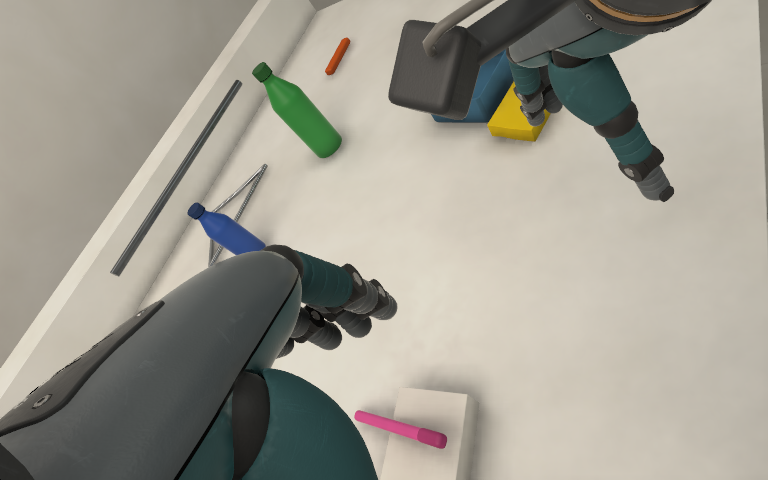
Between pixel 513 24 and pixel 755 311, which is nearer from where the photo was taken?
pixel 513 24

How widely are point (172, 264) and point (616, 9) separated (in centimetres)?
108.3

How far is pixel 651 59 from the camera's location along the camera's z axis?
61.9 centimetres

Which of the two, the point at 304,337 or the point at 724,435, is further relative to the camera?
the point at 724,435

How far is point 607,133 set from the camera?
242 millimetres

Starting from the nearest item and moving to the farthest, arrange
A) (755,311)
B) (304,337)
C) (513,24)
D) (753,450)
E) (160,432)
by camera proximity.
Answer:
1. (160,432)
2. (513,24)
3. (304,337)
4. (753,450)
5. (755,311)

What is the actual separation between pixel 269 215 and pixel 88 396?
891mm

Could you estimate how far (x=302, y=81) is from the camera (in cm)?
122.9

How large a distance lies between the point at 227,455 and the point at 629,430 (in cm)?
43.3

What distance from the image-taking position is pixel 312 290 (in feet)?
0.50

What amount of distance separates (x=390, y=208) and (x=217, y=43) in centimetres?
131.0

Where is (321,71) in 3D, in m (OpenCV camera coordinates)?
(-0.170, -0.459, 1.197)

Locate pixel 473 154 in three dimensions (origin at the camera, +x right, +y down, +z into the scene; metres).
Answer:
(0.144, -0.138, 0.708)

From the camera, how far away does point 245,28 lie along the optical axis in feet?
4.28

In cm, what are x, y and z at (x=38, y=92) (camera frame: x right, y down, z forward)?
(-96.4, -41.2, 122.7)

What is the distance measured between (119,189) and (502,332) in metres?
1.34

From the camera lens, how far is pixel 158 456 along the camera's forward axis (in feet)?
0.23

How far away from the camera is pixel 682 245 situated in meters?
0.47

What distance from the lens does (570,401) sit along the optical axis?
443mm

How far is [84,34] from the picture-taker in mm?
1314

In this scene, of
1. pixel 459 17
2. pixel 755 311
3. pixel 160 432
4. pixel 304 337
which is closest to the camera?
pixel 160 432

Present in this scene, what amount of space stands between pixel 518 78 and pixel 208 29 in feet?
5.47

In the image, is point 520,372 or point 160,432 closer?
point 160,432
